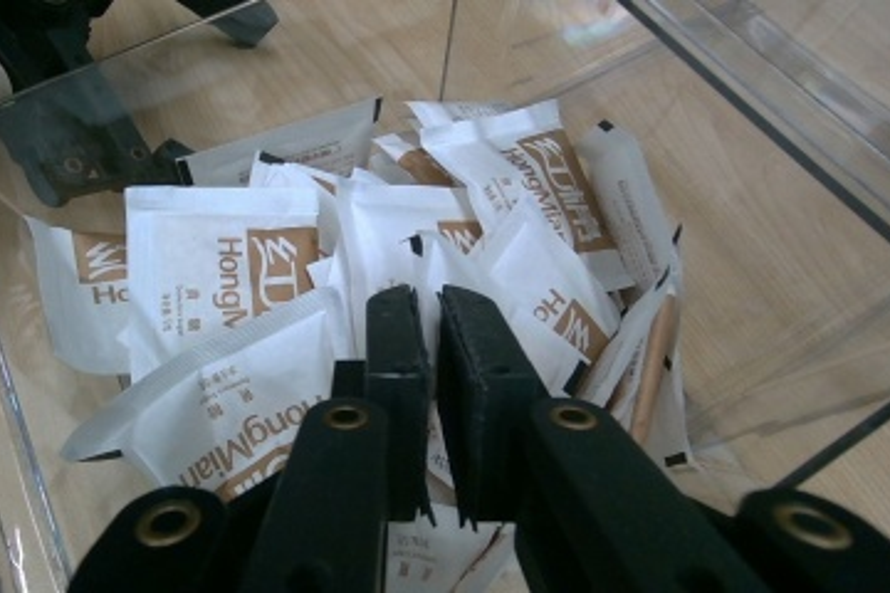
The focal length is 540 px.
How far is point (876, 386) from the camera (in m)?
0.192
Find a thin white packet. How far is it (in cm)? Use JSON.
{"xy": [221, 240], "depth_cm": 13.8}
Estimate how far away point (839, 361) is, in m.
0.196
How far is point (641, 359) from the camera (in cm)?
12.4
